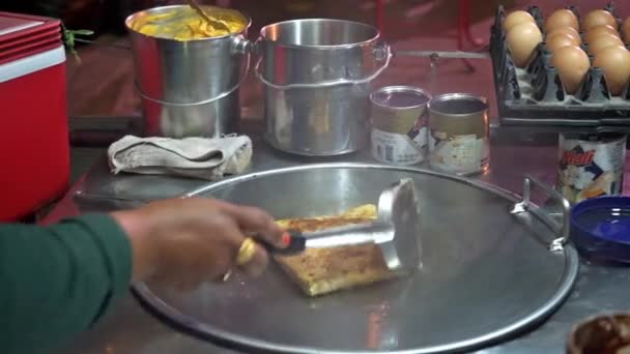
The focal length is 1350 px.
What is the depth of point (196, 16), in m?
1.72
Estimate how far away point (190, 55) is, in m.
1.61
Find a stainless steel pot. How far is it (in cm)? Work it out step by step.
Pixel: (319, 84)
Edges: (308, 154), (330, 20)
Span in pixels = √((330 − 308)² + (154 − 20)²) = 136 px
Real span ≈ 16.5 cm
Depth = focal length × real span ÷ span in pixels = 1350 × 16.5 ÷ 136 = 163.8 cm
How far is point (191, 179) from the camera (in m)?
1.60
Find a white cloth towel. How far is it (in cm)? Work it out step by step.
Pixel: (181, 156)
Edges: (108, 155), (251, 156)
Span in pixels = √((251 − 108)² + (156 − 155)²) = 143 px
Real span ≈ 17.0 cm
Depth = focal length × real span ÷ span in pixels = 1350 × 17.0 ÷ 143 = 160.5 cm
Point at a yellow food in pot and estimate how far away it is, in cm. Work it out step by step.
Pixel: (188, 24)
Edges: (130, 25), (246, 22)
Span in pixels = √((246 − 130)² + (25 − 22)²) = 116 px
Real span ≈ 14.6 cm
Depth = focal length × real span ÷ span in pixels = 1350 × 14.6 ÷ 116 = 169.9 cm
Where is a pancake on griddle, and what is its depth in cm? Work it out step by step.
Pixel: (335, 259)
Edges: (278, 262), (380, 252)
Span in pixels = √((380 − 278)² + (262 − 252)²) = 102 px
Real span ≈ 10.7 cm
Depth = focal length × real span ÷ span in pixels = 1350 × 10.7 ÷ 102 = 141.6 cm
